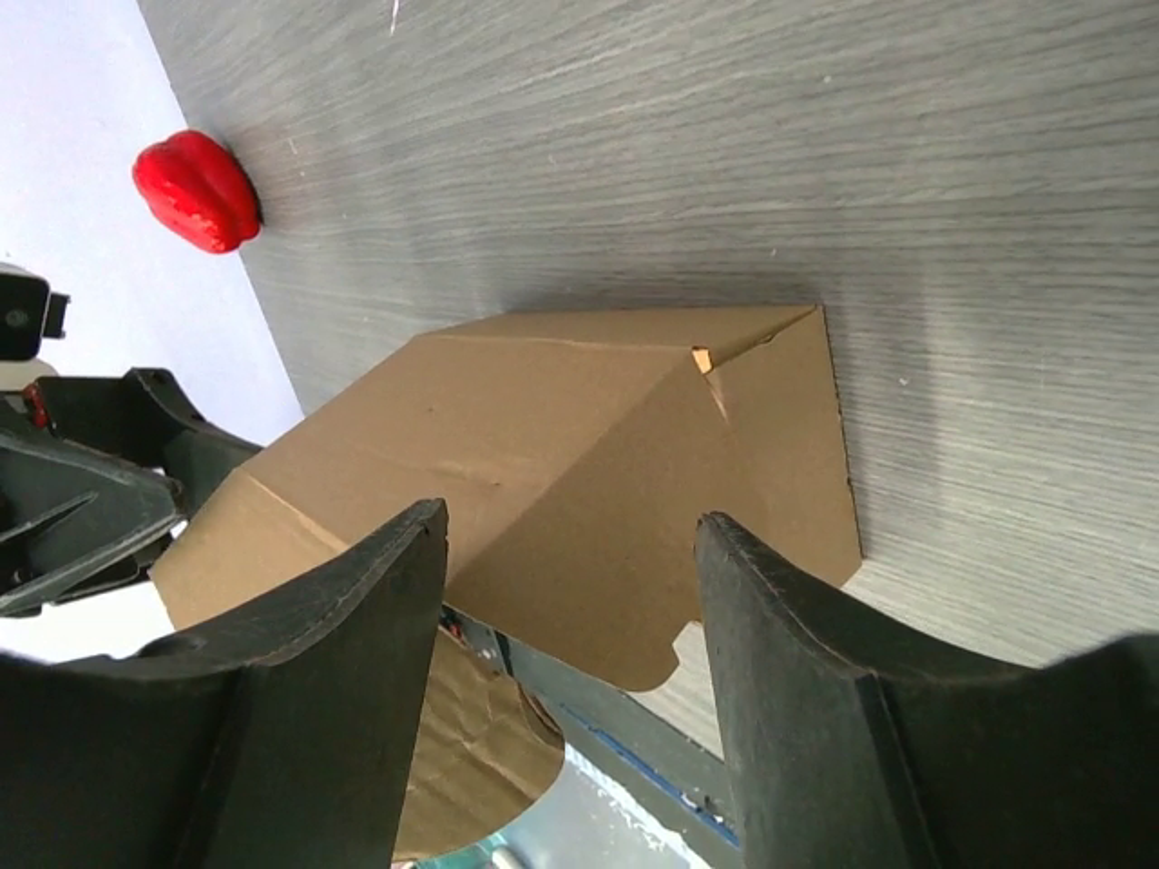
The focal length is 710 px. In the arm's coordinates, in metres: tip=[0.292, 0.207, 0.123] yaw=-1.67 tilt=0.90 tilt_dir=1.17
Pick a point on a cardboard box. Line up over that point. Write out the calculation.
Cardboard box: pixel (576, 439)
Where the gripper would land: (857, 357)
Error right in the image ≈ -0.022 m
Error up in the image ≈ -0.001 m
Image right, in the arm's axes = (cos(yaw), sin(yaw)) = (cos(-1.67), sin(-1.67)) = (-0.099, -0.995)
Image up, in the arm's axes = (-sin(yaw), cos(yaw)) = (0.995, -0.099)
Move = error right × image right + error up × image up = -0.022 × (-0.099, -0.995) + (-0.001) × (0.995, -0.099) = (0.001, 0.022) m
Target = tip + move = (0.292, 0.207) + (0.001, 0.022) = (0.293, 0.229) m
Length of the move = √(0.001² + 0.022²) = 0.022 m
Lined up before the move (within 0.02 m)? 0.022 ≥ 0.02, so no
